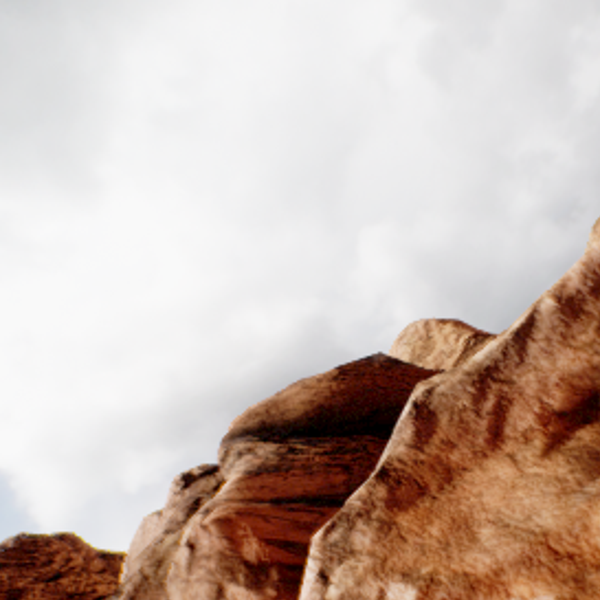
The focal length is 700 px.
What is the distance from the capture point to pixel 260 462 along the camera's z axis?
1361cm

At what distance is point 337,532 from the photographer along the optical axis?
708 centimetres

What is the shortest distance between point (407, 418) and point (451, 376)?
686mm

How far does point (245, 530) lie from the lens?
33.3ft

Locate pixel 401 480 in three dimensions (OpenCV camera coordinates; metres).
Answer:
(1.08, 1.92, 7.21)

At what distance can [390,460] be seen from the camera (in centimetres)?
742

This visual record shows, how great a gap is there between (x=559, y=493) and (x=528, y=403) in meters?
1.13

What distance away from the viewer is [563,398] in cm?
667

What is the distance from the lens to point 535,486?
6.25 m

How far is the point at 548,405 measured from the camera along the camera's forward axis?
22.0ft

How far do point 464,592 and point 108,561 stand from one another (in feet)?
137

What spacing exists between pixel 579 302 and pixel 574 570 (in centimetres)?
284

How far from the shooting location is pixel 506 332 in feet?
24.4

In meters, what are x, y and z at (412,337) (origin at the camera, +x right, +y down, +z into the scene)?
(8.74, 3.03, 53.56)

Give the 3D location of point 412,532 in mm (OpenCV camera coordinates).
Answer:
(1103, 2306, 6598)

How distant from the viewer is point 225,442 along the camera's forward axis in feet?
49.9

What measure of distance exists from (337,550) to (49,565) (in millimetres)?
36462

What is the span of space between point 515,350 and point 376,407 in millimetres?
7287
